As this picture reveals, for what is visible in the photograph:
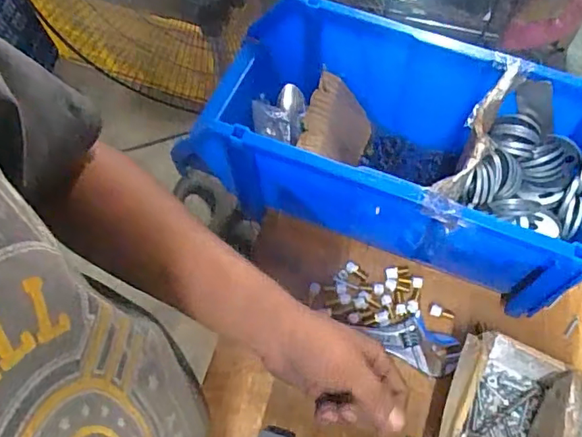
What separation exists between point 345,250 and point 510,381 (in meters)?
0.231

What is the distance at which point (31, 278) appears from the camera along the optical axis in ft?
0.823

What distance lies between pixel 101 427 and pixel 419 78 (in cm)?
46.7

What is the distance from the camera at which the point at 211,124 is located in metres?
0.490

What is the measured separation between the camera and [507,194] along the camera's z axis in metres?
0.546

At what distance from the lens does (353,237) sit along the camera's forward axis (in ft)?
1.994

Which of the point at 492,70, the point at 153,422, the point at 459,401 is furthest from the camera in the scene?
the point at 492,70

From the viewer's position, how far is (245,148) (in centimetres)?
49.1

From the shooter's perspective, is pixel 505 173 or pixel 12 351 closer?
pixel 12 351

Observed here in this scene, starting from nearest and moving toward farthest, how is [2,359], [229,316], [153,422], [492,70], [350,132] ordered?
[2,359] → [153,422] → [229,316] → [492,70] → [350,132]

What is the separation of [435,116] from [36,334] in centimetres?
50.0

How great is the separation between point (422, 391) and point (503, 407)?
0.280 feet

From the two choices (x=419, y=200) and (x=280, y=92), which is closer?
(x=419, y=200)

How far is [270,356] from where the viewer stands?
16.40 inches

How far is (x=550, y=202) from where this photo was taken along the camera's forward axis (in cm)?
53.7

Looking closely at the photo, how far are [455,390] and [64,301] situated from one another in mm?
355

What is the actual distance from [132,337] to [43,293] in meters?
0.075

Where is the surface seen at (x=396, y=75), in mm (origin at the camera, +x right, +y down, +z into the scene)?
(123, -166, 591)

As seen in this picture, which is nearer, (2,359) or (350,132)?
(2,359)

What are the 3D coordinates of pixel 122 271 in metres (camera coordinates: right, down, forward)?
(-0.131, 0.041, 0.424)

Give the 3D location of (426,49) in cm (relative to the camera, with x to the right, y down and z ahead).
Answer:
(14.4, -17.9, 53.9)

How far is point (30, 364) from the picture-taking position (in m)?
0.248

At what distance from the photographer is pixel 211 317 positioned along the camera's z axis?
0.425 metres
